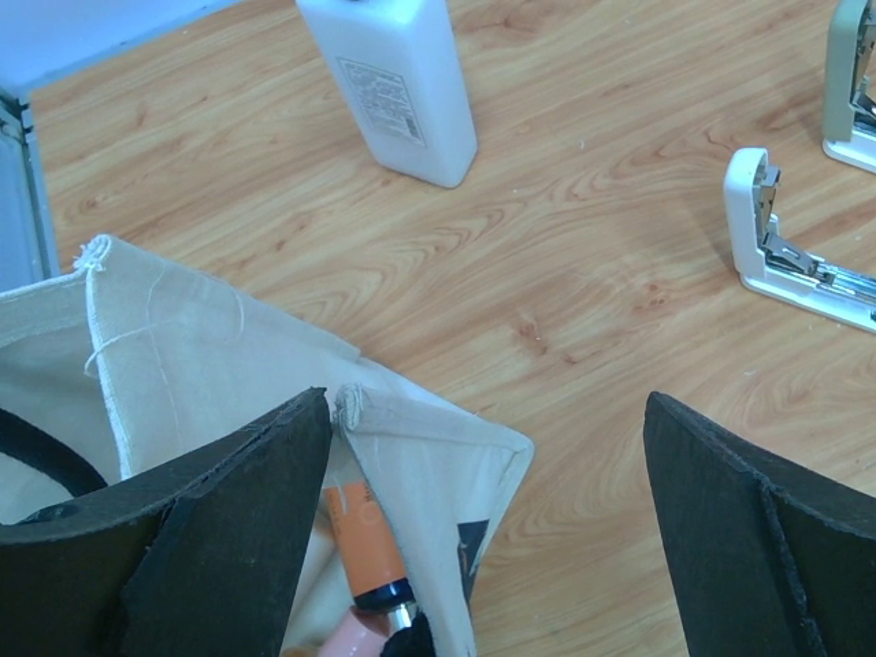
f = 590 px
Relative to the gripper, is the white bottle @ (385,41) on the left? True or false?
true
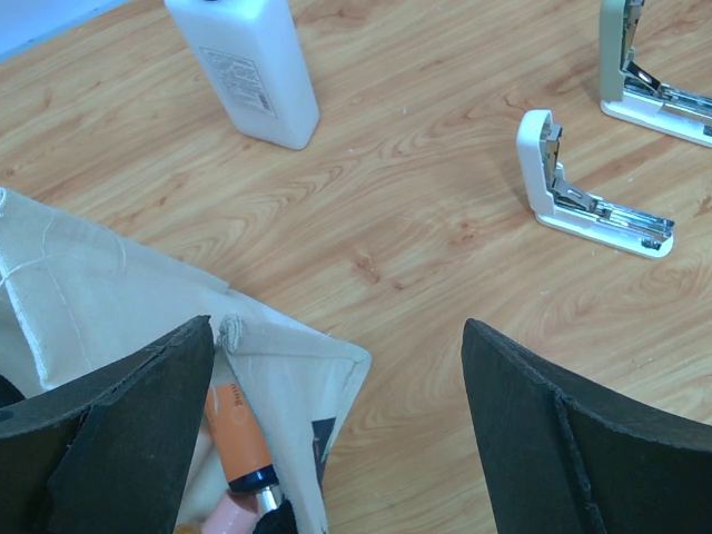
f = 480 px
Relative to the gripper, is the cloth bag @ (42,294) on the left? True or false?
true
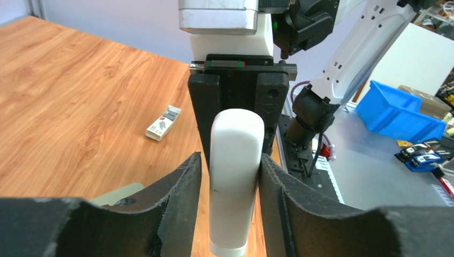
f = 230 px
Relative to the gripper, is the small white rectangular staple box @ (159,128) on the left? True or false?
true
